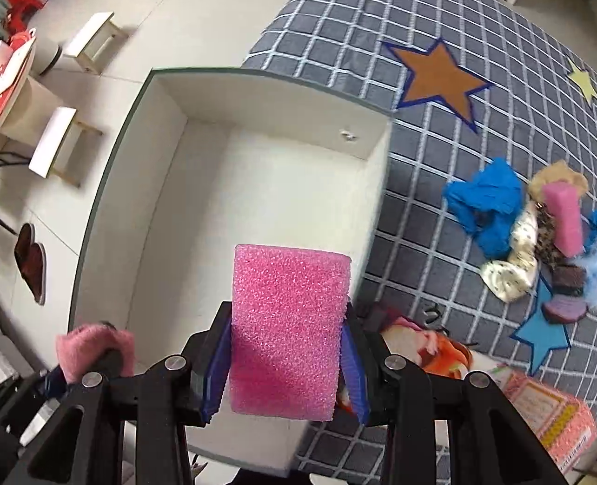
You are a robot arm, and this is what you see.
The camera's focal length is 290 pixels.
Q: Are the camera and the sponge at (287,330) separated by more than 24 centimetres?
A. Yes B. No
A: B
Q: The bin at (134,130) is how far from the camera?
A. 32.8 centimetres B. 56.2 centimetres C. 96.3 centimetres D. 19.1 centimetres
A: D
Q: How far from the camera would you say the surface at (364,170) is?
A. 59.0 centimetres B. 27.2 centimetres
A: B
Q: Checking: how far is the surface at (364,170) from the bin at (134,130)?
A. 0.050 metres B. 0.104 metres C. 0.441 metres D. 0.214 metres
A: D
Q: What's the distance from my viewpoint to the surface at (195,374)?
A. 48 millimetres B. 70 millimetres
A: B
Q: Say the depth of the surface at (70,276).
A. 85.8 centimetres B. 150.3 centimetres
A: A
